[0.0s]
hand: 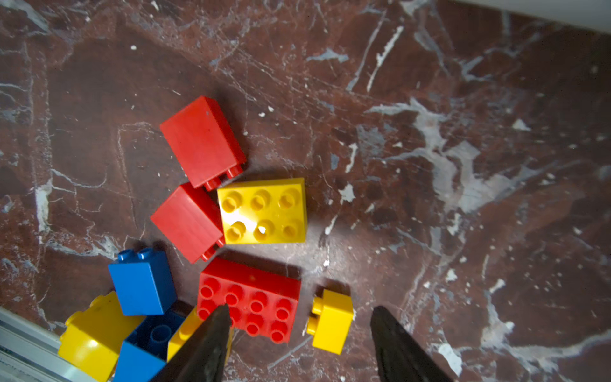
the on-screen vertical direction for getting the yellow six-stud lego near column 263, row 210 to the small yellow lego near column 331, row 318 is down
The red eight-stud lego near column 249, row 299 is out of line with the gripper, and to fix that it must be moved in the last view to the right.
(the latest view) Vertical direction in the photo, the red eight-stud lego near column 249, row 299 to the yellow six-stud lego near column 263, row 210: up.
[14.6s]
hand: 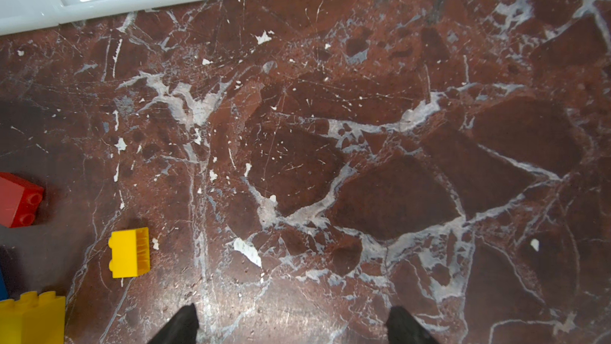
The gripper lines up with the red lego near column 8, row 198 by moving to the left.
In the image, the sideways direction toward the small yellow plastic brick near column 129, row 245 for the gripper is left.
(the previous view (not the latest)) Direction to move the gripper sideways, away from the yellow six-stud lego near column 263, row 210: right.
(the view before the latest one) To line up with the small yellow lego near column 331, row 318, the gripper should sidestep right.
